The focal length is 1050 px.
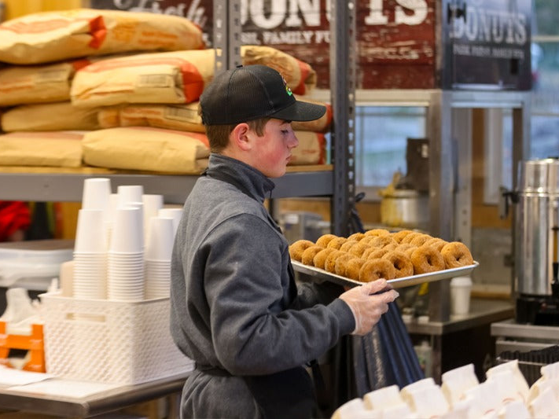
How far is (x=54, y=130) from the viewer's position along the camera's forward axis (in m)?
4.07

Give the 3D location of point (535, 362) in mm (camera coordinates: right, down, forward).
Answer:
(697, 418, 2869)

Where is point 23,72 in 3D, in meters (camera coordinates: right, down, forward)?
(-0.98, -0.53, 4.07)

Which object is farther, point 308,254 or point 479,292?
point 479,292

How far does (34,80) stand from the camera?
404 cm

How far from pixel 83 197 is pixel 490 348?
2.28m

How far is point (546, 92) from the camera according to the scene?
6052mm

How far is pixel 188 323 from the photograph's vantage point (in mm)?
2477

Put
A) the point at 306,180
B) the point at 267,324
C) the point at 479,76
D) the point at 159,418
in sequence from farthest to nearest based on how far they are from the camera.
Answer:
the point at 479,76 > the point at 306,180 > the point at 159,418 > the point at 267,324

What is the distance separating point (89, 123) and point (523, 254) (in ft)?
6.28

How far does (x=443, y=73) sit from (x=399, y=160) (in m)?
1.65

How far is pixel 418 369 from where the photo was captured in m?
3.90

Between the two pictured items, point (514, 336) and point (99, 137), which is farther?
point (514, 336)

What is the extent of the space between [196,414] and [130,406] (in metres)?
0.63

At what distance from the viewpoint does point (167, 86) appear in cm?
360

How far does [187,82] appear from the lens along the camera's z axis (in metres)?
3.63

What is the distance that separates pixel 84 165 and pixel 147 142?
0.34m

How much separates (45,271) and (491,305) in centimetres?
246

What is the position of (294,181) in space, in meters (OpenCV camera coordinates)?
(0.05, -0.10, 3.85)

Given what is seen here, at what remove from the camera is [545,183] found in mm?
4436

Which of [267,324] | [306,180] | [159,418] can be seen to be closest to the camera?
[267,324]

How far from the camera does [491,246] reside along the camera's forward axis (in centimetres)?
574
